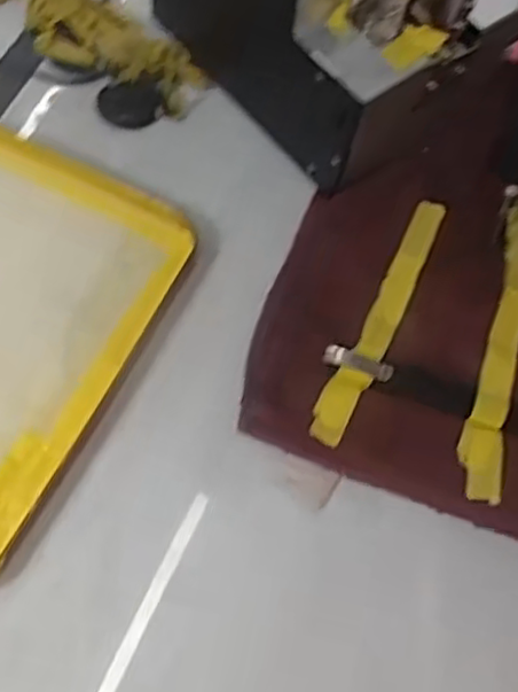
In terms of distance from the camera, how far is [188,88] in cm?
48.3

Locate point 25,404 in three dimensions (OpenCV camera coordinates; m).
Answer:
(-0.120, 0.031, 0.371)

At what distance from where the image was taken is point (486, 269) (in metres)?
0.437

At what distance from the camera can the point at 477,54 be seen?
42.5cm

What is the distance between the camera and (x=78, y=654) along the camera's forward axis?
0.335 metres

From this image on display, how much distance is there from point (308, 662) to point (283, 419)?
11.8 cm

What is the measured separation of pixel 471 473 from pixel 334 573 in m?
0.084

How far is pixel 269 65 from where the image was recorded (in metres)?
0.429

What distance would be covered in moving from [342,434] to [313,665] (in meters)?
0.113

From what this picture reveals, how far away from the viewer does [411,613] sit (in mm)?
367

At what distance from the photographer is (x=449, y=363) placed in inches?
15.98

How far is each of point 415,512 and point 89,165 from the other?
0.265 metres

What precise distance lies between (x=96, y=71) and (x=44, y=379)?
204 millimetres

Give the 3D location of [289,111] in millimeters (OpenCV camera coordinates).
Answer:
(15, -130, 435)

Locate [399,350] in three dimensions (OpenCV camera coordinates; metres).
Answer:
(0.072, 0.004, 0.405)

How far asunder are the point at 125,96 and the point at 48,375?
0.629 feet

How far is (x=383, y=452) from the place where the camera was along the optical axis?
15.00 inches

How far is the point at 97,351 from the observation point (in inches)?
15.52
